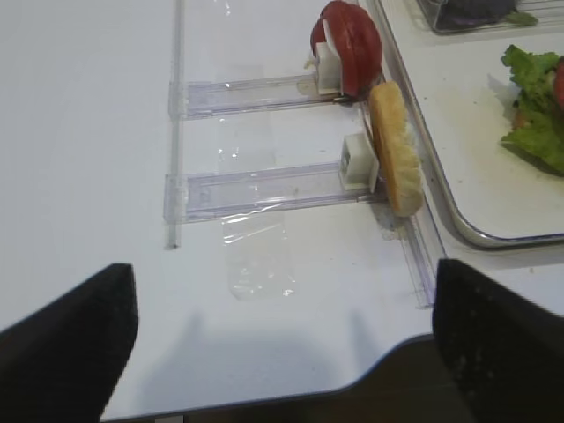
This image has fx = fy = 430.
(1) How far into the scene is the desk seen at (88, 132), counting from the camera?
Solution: 36.5 cm
